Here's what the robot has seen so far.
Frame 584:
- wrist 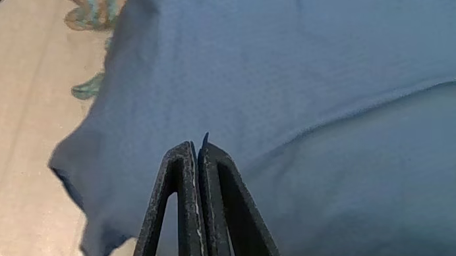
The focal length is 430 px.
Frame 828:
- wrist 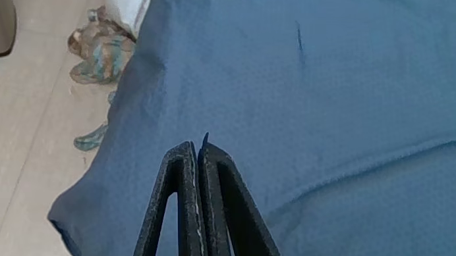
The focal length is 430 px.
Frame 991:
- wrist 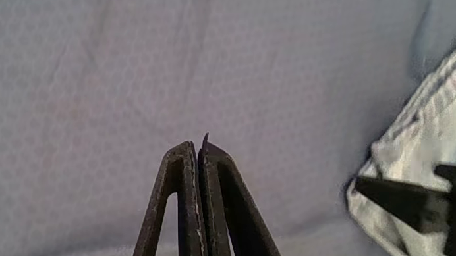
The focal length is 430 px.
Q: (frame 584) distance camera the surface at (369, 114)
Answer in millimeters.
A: 461 millimeters
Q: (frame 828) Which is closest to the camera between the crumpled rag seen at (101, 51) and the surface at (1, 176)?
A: the surface at (1, 176)
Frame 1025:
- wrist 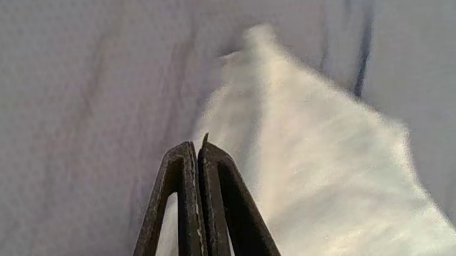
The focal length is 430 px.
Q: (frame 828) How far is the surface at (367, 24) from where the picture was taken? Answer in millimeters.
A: 566 millimeters
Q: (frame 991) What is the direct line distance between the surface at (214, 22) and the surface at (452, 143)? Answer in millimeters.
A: 222 millimeters
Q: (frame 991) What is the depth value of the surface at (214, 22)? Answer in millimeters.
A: 291 millimeters
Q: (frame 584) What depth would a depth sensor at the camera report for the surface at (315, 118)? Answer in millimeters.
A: 448 millimeters
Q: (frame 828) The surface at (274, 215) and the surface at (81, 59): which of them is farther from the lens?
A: the surface at (81, 59)
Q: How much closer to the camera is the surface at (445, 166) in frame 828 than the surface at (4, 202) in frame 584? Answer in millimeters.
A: 383 millimeters
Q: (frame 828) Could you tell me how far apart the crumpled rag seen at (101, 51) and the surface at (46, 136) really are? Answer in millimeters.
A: 268 millimeters
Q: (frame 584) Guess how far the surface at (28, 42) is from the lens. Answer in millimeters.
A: 1041 millimeters
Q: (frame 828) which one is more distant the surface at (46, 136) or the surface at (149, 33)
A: the surface at (46, 136)
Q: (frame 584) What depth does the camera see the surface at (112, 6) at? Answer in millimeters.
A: 1104 millimeters
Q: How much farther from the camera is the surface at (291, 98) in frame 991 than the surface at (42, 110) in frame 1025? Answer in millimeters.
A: 97 millimeters
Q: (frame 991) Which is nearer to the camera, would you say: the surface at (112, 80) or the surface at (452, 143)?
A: the surface at (112, 80)
